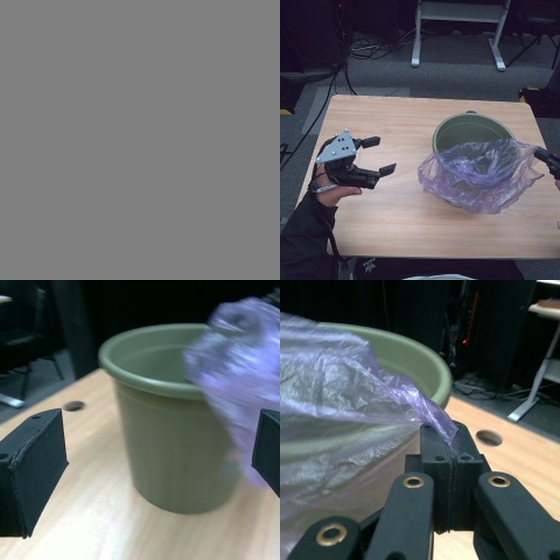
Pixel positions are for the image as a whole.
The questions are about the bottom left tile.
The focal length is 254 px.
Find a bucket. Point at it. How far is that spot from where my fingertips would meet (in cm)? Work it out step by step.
Where the fingertips would meet: at (162, 424), depth: about 11.2 cm
Bucket: at (167, 432), depth: about 25.8 cm
Forward = object depth - fingertip depth = 25.8 - 11.2 = 14.6 cm
Right of the fingertips: about 1.8 cm
Down from the fingertips: about 1.0 cm
Straight-line distance = sqrt(forward^2 + right^2 + down^2) = sqrt(14.6^2 + 1.8^2 + 1.0^2) = 14.7 cm
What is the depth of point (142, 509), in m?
0.34
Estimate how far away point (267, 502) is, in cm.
34.8
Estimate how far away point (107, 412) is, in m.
0.56
